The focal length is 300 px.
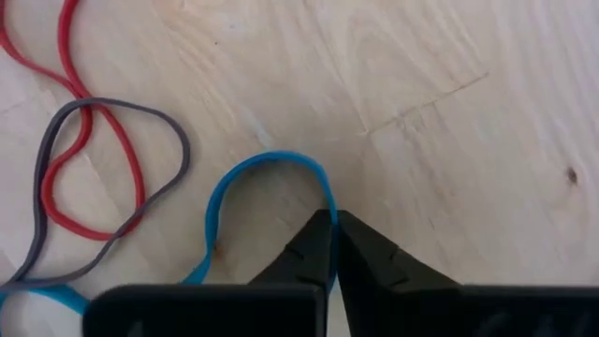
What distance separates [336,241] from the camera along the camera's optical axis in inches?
3.55

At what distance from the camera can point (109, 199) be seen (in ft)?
0.298

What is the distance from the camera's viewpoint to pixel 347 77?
3.42 inches

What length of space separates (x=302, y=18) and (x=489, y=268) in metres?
0.095

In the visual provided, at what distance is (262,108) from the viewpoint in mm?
88

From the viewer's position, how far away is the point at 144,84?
8.6cm

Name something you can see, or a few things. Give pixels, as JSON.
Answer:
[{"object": "blue band", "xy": [245, 183]}]

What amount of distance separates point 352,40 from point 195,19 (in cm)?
4.4

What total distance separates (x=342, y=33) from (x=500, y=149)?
58 mm

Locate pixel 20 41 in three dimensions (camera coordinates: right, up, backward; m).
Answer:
(-0.079, 0.036, -0.084)

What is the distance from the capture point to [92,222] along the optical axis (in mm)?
92

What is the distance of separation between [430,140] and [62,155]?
0.109m

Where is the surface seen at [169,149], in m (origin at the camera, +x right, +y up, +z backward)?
(-0.039, 0.006, -0.089)

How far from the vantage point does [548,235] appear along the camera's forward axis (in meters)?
0.094

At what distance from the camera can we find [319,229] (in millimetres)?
86
